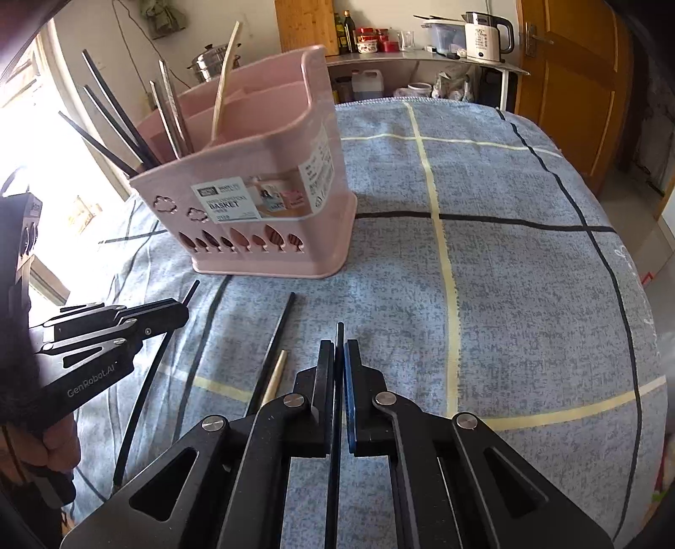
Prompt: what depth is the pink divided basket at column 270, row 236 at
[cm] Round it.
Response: 17 centimeters

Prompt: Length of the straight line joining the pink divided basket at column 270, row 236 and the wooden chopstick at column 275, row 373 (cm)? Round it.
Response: 9 centimeters

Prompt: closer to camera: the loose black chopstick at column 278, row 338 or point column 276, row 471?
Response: Point column 276, row 471

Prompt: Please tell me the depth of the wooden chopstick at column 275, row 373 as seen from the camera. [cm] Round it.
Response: 15 centimeters

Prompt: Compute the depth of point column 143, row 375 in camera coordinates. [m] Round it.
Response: 0.16 meters

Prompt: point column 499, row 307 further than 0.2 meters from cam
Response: No

